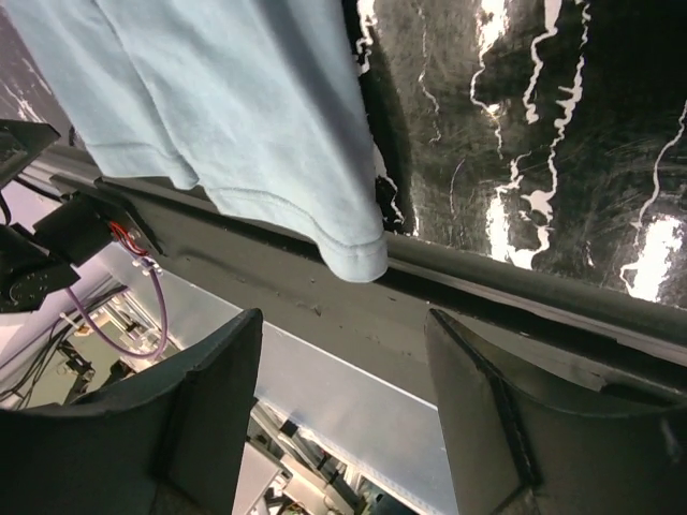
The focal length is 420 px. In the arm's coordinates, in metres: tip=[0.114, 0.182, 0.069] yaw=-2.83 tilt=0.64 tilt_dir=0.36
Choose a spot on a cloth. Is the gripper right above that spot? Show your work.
Cloth: at (232, 97)
Where the gripper would land: (428, 217)
Gap right in the picture ≈ -0.091 m
Gap up in the picture ≈ 0.033 m
Picture right, in the arm's axes = (cos(yaw), sin(yaw)) = (cos(-2.83), sin(-2.83)) = (-0.952, -0.307)
Picture up, in the arm's axes = (-sin(yaw), cos(yaw)) = (0.307, -0.952)
Move = gap right × picture right + gap up × picture up = -0.091 × (-0.952, -0.307) + 0.033 × (0.307, -0.952) = (0.097, -0.003) m
New position = tip + move = (0.114, 0.182) + (0.097, -0.003) = (0.211, 0.179) m
Length of the move = √(0.097² + (-0.003)²) = 0.097 m
Lined up (within 0.02 m)? 0.097 ≥ 0.02, so no
